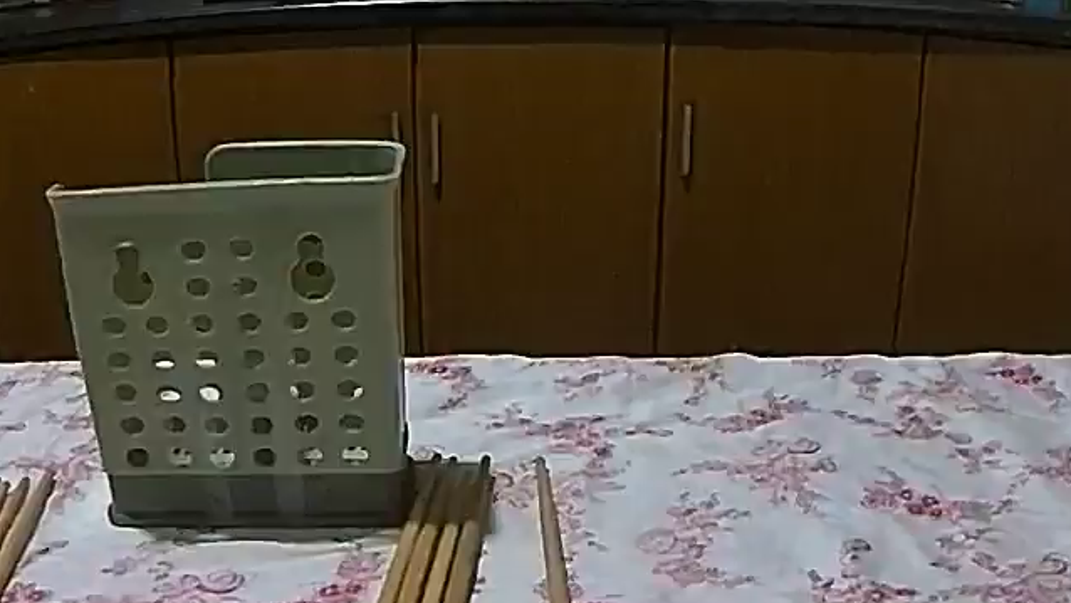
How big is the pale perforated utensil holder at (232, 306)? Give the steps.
True size ≈ 15.6 cm
Edge pixels: (226, 144), (232, 524)
Apparent size = sqrt((232 - 226)^2 + (524 - 144)^2) = 380 px
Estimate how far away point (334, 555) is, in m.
0.39
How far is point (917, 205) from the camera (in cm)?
160.6
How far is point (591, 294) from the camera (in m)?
1.64
